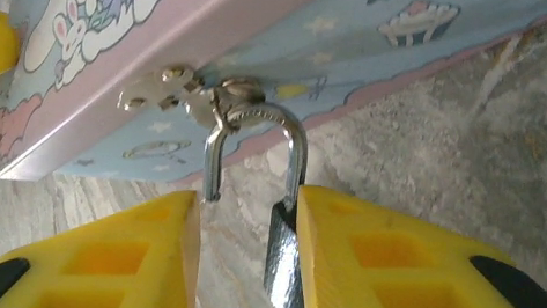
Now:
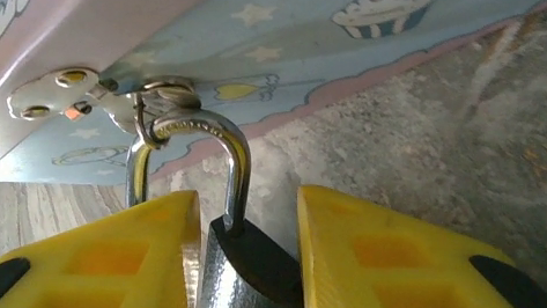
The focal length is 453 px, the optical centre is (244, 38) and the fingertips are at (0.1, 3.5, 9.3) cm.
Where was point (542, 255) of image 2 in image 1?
[540, 218]
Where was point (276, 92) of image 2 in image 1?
[323, 92]
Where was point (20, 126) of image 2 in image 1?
[117, 117]
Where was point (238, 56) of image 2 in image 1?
[301, 59]
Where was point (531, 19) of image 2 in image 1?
[528, 34]
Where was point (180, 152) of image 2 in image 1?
[233, 148]
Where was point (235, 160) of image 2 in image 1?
[296, 146]
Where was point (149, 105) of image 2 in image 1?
[222, 101]
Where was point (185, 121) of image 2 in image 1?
[254, 111]
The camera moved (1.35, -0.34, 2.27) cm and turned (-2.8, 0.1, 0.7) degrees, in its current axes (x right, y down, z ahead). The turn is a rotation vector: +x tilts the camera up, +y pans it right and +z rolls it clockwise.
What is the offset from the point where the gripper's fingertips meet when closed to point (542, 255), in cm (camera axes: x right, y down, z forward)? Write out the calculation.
In image 1: (540, 218)
Lens distortion: small
Without the rotation = (540, 218) rotated by (2.8, -0.1, -0.7) degrees = (536, 189)
Disparity in y = 189 - 255 = -66 px
Pixels from centre = 189 - 38 = 151 px
Depth = (focal length · move down - pixels from centre · move ahead) / disparity = (453 · (-0.34) - 151 · 2.27) / (-66) = (-154.02 - 342.77) / (-66) = -496.79 / (-66) = 7.5 cm
Right of the camera = (x - centre x) · depth / focal length = (542 - 244) · 7.5 / 453 = 4.9 cm
Down from the camera = (y - centre y) · depth / focal length = (255 - 38) · 7.5 / 453 = 3.6 cm
Offset = (right, down, depth) - fingertips = (4.9, 3.6, 7.5) - (0.1, 3.5, 9.3) = (4.8, 0.1, -1.8) cm
Between the fingers? maybe
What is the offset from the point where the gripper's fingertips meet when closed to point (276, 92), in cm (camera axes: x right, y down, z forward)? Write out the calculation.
In image 1: (323, 92)
Lens distortion: small
Without the rotation = (323, 92) rotated by (2.8, -0.1, -0.7) degrees = (322, 69)
Disparity in x = 322 - 276 = 46 px
Pixels from centre = 322 - 244 = 78 px
Depth = (focal length · move right - pixels from centre · move ahead) / disparity = (453 · 1.35 - 78 · 2.27) / 46 = (611.55 - 177.06) / 46 = 434.49 / 46 = 9.4 cm
Right of the camera = (x - centre x) · depth / focal length = (276 - 244) · 9.4 / 453 = 0.7 cm
Down from the camera = (y - centre y) · depth / focal length = (92 - 38) · 9.4 / 453 = 1.1 cm
Offset = (right, down, depth) - fingertips = (0.7, 1.1, 9.4) - (0.1, 3.5, 9.3) = (0.6, -2.4, 0.1) cm
Between the fingers? no
